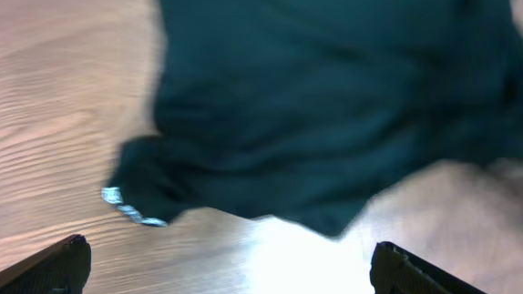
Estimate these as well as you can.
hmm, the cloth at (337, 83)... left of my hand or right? right
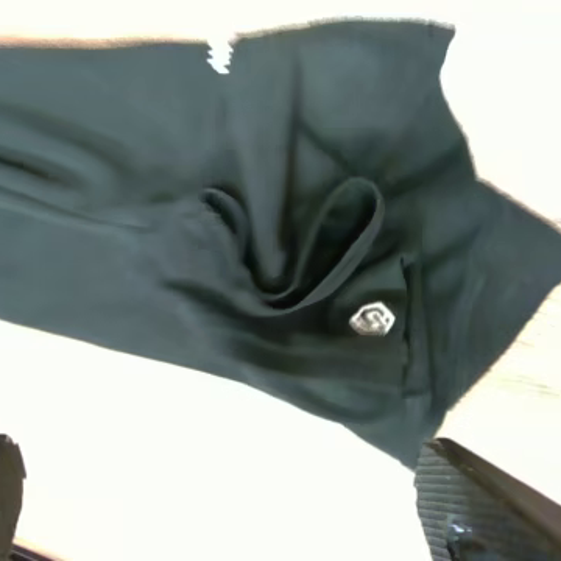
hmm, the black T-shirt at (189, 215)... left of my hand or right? left
